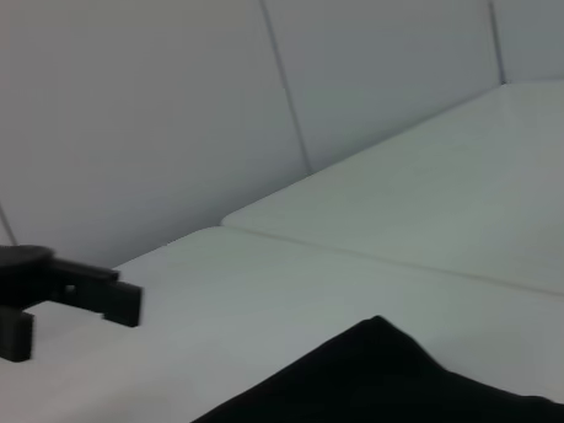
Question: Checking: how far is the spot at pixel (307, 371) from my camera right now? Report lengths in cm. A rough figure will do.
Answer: The camera is 49 centimetres from the spot at pixel (307, 371).

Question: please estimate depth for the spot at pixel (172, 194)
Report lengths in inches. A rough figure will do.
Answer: It's about 37 inches away.

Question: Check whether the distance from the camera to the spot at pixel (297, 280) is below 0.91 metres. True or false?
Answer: true

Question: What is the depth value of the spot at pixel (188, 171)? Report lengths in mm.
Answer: I'd estimate 945 millimetres.

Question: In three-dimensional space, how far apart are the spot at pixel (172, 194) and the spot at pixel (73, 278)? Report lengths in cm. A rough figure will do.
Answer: 49 centimetres or so.

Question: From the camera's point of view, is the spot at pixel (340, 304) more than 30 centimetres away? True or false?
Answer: true

